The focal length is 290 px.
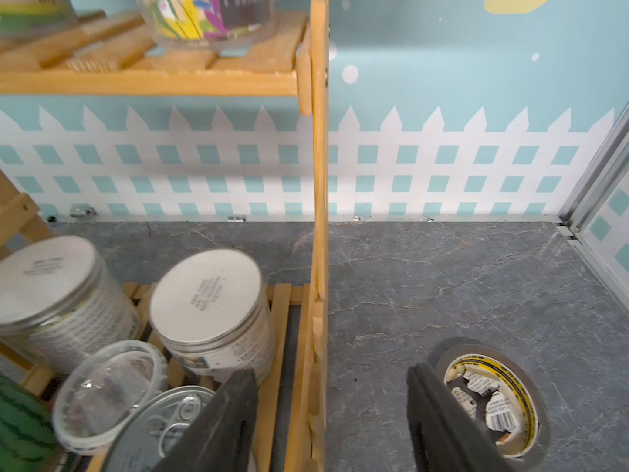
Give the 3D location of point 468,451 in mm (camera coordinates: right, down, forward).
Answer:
(32, 41, 60)

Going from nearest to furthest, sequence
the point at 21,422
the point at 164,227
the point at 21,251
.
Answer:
the point at 21,422, the point at 21,251, the point at 164,227

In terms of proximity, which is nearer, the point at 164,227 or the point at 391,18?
the point at 391,18

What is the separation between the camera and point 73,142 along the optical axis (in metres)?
0.447

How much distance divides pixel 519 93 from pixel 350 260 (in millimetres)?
312

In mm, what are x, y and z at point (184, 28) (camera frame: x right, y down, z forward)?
(-51, -77, 116)

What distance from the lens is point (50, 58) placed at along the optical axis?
0.407 ft

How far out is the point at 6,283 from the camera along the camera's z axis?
0.827 ft

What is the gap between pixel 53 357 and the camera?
0.264 metres

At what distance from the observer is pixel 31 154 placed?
46.2cm

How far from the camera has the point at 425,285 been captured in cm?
38.0

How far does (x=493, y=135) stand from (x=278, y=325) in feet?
1.281

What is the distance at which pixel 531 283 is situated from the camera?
1.237 ft

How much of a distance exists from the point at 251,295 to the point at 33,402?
162 mm

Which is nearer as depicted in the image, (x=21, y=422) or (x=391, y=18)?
(x=21, y=422)

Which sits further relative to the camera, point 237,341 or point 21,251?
point 21,251

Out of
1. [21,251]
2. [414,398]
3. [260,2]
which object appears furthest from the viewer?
[21,251]

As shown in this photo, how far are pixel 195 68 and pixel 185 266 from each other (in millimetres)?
176

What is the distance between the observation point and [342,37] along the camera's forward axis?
1.131 feet

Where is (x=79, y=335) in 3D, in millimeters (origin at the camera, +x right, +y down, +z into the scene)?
(-199, 79, 265)

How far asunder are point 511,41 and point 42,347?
1.832 ft

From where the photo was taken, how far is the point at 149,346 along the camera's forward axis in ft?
0.801

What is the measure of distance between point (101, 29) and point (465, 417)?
220 millimetres
